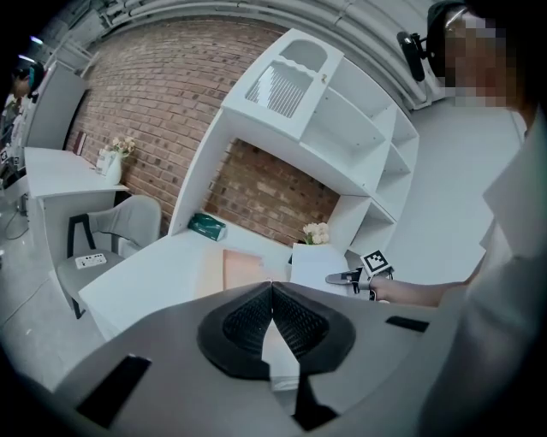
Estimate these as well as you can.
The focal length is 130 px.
1. what is distance between the spot at pixel (221,191) and the spot at pixel (212,162)
A: 21.6 centimetres B: 11.4 centimetres C: 40.7 centimetres D: 6.1 centimetres
A: 21.6 centimetres
2. Identify whichever of the spot at pixel (212,162) and the spot at pixel (276,243) lies farther from the camera.
A: the spot at pixel (276,243) B: the spot at pixel (212,162)
A: the spot at pixel (276,243)
3. What is the direct line distance between the spot at pixel (206,112) and the spot at pixel (320,108)?
A: 35.9 centimetres B: 20.2 centimetres C: 11.3 centimetres D: 64.0 centimetres
D: 64.0 centimetres
4. Need depth of the spot at pixel (167,285) from the camera.
A: 44.0 centimetres B: 23.4 centimetres
B: 23.4 centimetres
5. How far is the spot at pixel (276,243) to the spot at pixel (167,285)?
A: 56.3 centimetres B: 90.6 centimetres
A: 56.3 centimetres
6. depth check: the spot at pixel (369,282) beyond the spot at pixel (206,112)?
A: Yes B: No
B: No
7. i need the depth for the spot at pixel (320,108)
A: 26.8 centimetres B: 99.5 centimetres C: 13.9 centimetres D: 51.7 centimetres
D: 51.7 centimetres
8. Looking at this photo, what's the depth of the spot at pixel (221,191)?
A: 16.6 centimetres B: 143.6 centimetres C: 69.9 centimetres D: 34.0 centimetres
C: 69.9 centimetres
